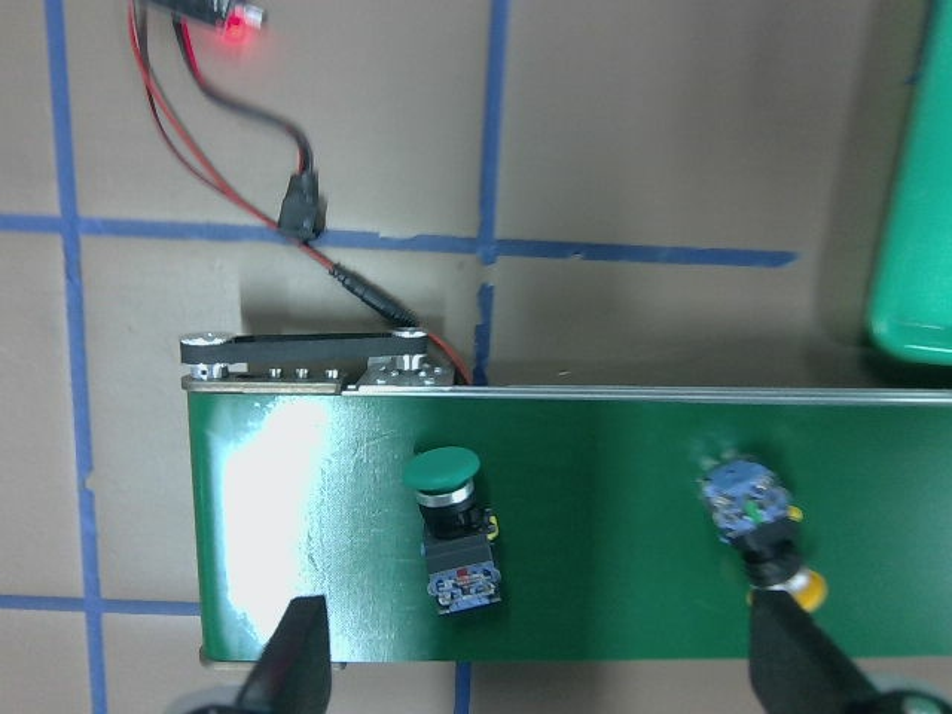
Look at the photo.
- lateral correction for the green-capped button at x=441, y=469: Left
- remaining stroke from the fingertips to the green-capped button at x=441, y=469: 18.8 centimeters
